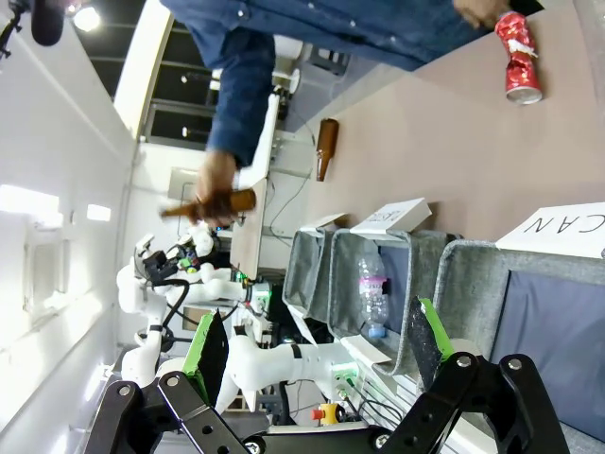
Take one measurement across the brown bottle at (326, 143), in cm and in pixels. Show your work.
Physical size ≈ 19.9 cm
Edge pixels: (320, 181), (331, 119)
Apparent size = sqrt((331 - 320)^2 + (181 - 119)^2) = 63 px
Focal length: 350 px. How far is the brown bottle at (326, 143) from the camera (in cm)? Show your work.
Depth = focal length * physical size / apparent size = 350 * 19.9 / 63 = 110.6 cm
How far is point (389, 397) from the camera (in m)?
0.83
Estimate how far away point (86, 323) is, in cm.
356.4
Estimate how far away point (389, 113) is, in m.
0.74
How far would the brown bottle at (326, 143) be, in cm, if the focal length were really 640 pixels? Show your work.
Depth = focal length * physical size / apparent size = 640 * 19.9 / 63 = 202.2 cm
